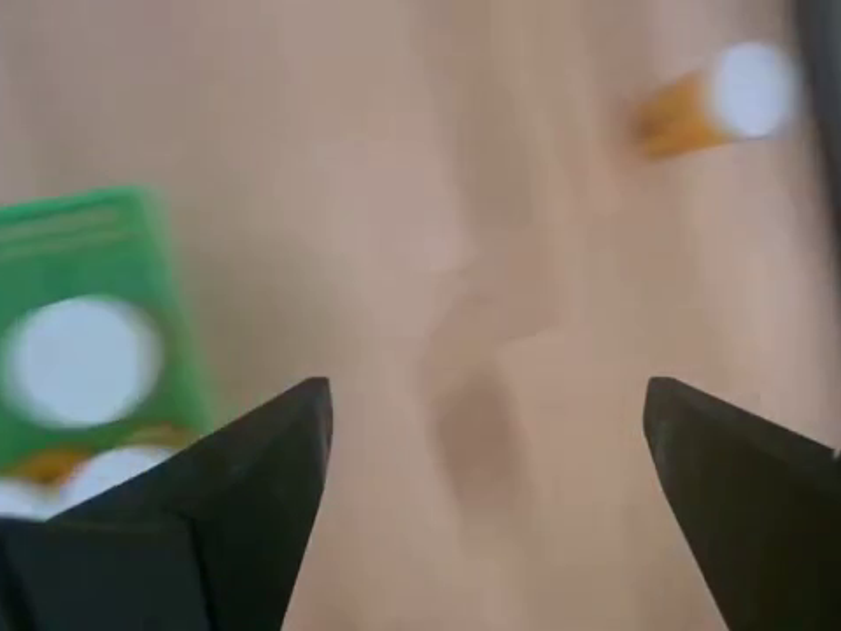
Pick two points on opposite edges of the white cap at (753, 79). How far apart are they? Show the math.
True size ≈ 4.4 cm
Endpoints: (753, 42), (753, 137)
Apparent size = 137 - 42 = 95 px
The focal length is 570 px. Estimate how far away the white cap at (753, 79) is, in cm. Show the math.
Depth = focal length × true size / apparent size = 570 × 4.4 / 95 = 26.4 cm
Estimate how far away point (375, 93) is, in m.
0.287
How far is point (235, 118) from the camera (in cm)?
27.0
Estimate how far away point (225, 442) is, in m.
0.079
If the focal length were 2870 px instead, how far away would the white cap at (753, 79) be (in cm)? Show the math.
Depth = focal length × true size / apparent size = 2870 × 4.4 / 95 = 132.9 cm
